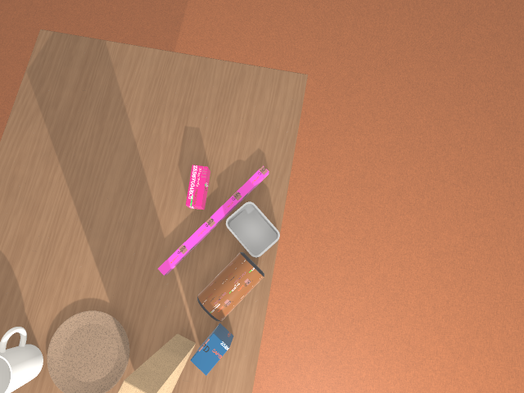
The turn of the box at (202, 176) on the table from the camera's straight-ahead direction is 6°.
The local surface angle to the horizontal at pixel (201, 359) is 0°.
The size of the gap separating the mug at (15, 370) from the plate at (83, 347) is 0.5 inches.
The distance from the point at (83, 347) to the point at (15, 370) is 4.2 inches.
